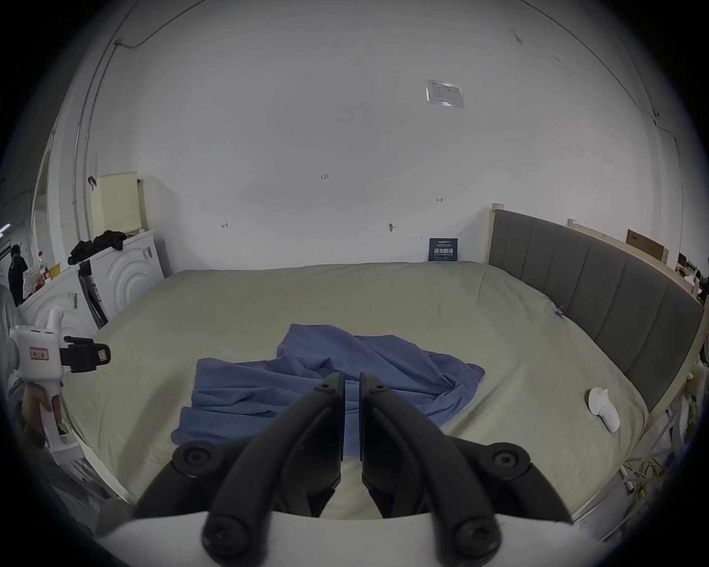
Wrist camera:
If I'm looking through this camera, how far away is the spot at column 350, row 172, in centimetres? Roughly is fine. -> Somewhere near 98 cm.
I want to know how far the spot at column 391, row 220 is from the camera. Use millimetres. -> Somewhere near 1078 mm.
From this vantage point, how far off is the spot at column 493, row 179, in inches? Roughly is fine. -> Looks like 37 in.
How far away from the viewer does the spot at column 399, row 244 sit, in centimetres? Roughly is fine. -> Maybe 113 cm.
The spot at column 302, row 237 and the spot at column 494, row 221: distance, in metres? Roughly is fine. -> Around 1.07 m, point to point.
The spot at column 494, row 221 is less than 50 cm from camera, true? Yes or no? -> No
